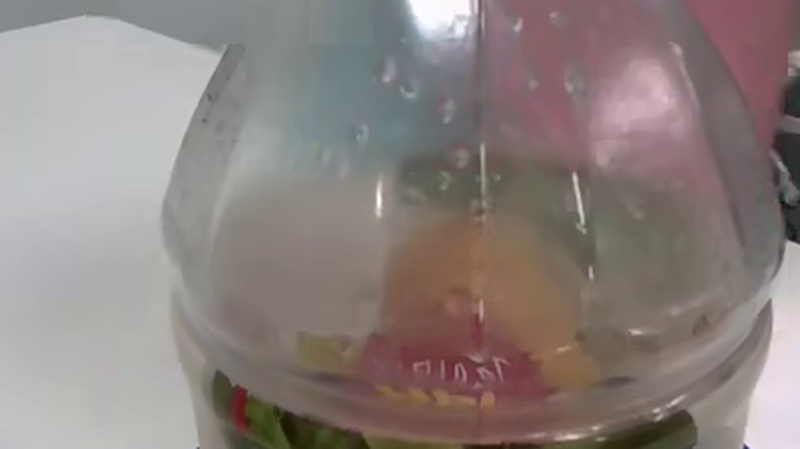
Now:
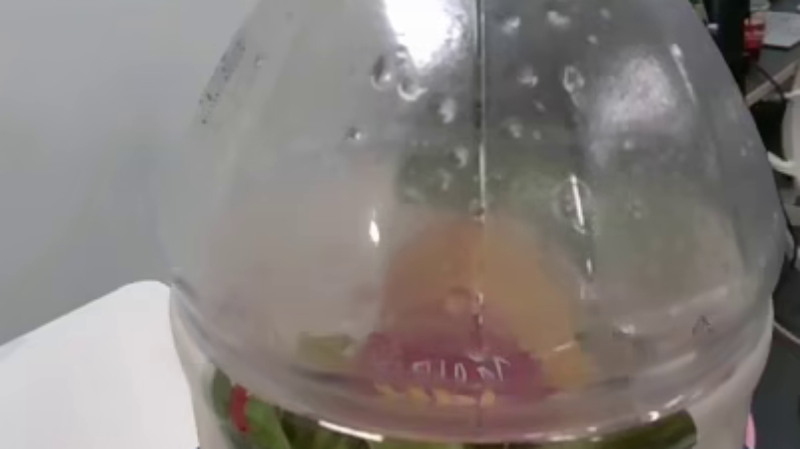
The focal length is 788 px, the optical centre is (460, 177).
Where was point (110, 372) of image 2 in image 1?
[50, 70]
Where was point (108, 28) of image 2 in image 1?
out of view
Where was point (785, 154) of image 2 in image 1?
hidden
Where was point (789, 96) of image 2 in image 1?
out of view
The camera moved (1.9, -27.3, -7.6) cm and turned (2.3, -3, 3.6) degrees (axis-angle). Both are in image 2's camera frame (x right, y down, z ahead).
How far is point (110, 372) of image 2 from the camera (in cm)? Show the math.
Same point in image 1: (50, 70)
Lens distortion: small
Without the rotation = (50, 70) rotated by (-2.3, 3, -3.6) degrees = (98, 128)
Parallax in y = 128 - 372 = -244 px
Pixels from centre = 128 - 177 = -49 px
Depth = (focal length × move down - pixels from centre × move ahead) / parallax = (788 × (-27.3) - (-49) × (-7.6)) / (-244) = (-21512.4 - 372.4) / (-244) = -21884.8 / (-244) = 89.7 cm
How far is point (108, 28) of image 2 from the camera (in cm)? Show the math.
Same point in image 1: out of view, so can't triangulate
Estimated depth ≈ 147.4 cm
